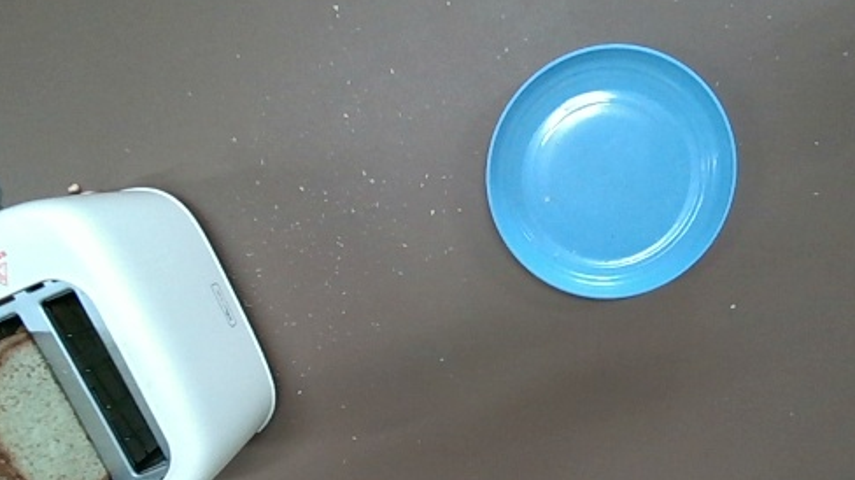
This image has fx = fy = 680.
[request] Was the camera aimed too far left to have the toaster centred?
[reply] no
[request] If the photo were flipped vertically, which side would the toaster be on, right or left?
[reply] left
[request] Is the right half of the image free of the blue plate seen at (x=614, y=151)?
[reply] no
